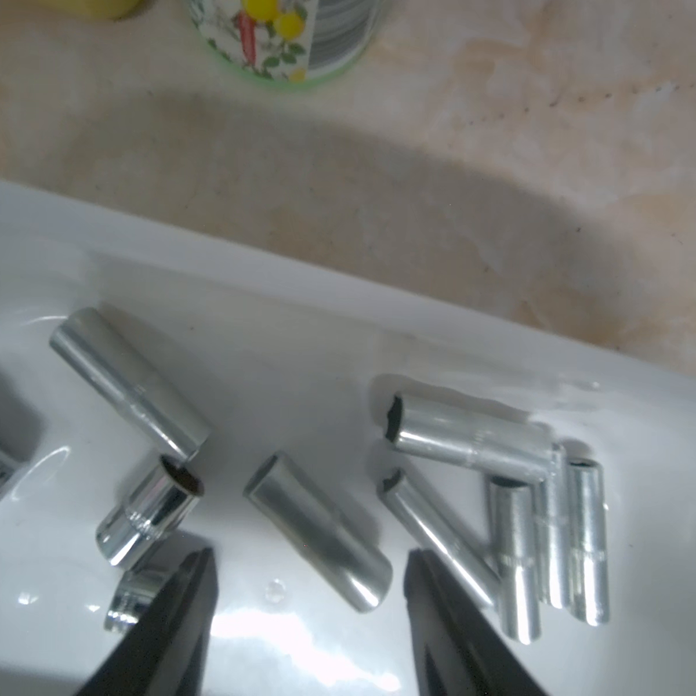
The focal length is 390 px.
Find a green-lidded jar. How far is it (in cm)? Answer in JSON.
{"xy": [291, 42], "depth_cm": 10.5}
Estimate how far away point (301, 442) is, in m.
0.122
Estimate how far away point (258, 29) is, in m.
0.101
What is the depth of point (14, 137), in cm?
11.5
